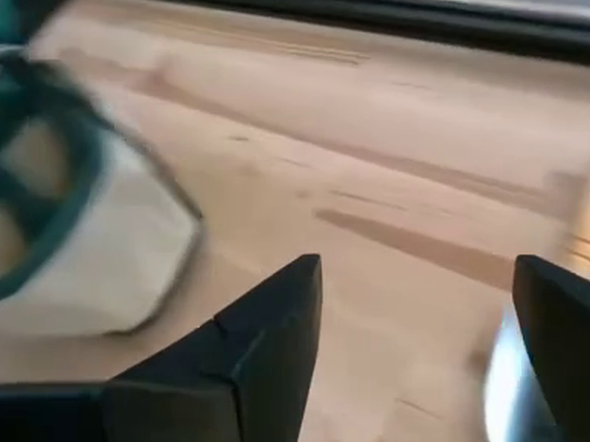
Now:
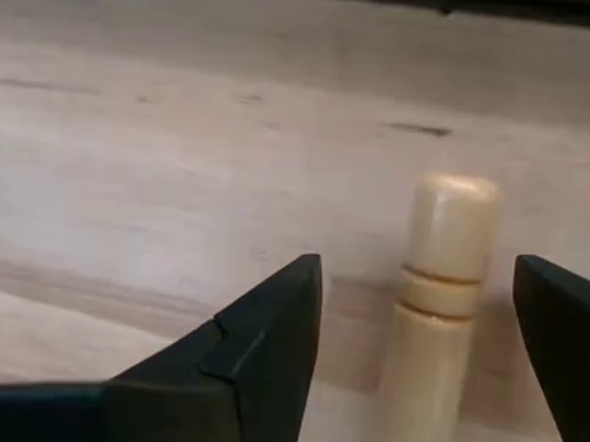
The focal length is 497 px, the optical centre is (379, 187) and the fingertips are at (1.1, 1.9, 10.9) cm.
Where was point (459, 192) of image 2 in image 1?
out of view
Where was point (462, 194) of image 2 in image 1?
out of view
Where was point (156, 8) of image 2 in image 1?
[484, 62]
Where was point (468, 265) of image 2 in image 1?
out of view
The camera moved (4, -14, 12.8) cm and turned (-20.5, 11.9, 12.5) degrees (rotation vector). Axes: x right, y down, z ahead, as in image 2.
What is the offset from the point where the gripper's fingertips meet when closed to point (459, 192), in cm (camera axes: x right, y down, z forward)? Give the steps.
Same point in image 1: out of view, so can't triangulate
Depth ≈ 11.1 cm
Right of the camera = (x − centre x) × depth / focal length = (459 − 379) × 11.1 / 497 = 1.8 cm
Down from the camera = (y − centre y) × depth / focal length = (192 − 187) × 11.1 / 497 = 0.1 cm
Offset = (right, down, depth) − fingertips = (1.8, 0.1, 11.1) − (1.1, 1.9, 10.9) = (0.7, -1.8, 0.2) cm
Between the fingers? maybe
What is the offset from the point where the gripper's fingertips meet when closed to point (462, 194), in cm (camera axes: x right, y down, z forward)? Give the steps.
Same point in image 1: out of view, so can't triangulate
Depth ≈ 11.1 cm
Right of the camera = (x − centre x) × depth / focal length = (462 − 379) × 11.1 / 497 = 1.9 cm
Down from the camera = (y − centre y) × depth / focal length = (194 − 187) × 11.1 / 497 = 0.2 cm
Offset = (right, down, depth) − fingertips = (1.9, 0.2, 11.1) − (1.1, 1.9, 10.9) = (0.8, -1.7, 0.2) cm
Between the fingers? maybe
